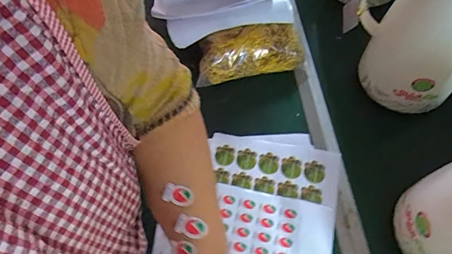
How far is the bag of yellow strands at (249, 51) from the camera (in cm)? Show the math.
Edges: (200, 60), (300, 41)
Actual size ≈ 18.6 cm
Apparent size = sqrt((300 - 200)^2 + (60 - 41)^2) = 102 px
Focal length ≈ 350 px
Depth = focal length * actual size / apparent size = 350 * 18.6 / 102 = 63.8 cm
